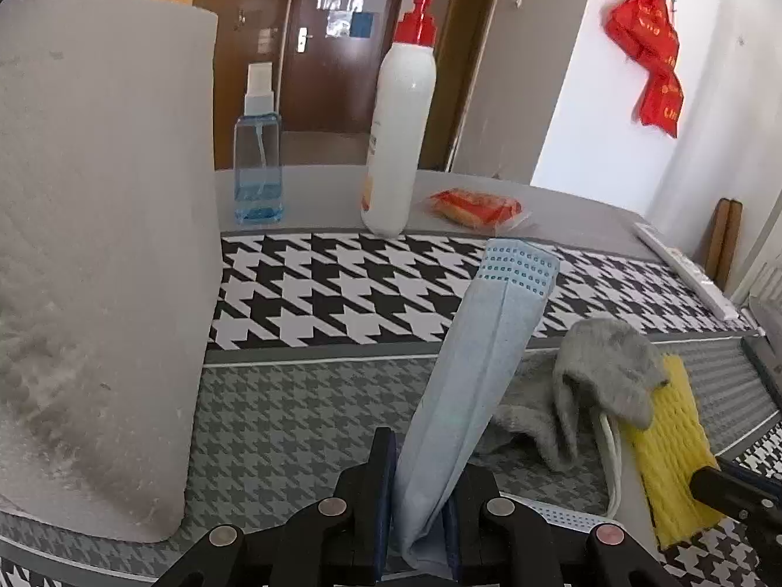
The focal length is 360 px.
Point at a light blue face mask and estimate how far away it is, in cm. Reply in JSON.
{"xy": [500, 311], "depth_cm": 8.6}
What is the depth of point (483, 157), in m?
1.562
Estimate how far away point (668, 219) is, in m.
1.456
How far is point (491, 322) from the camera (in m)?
0.086
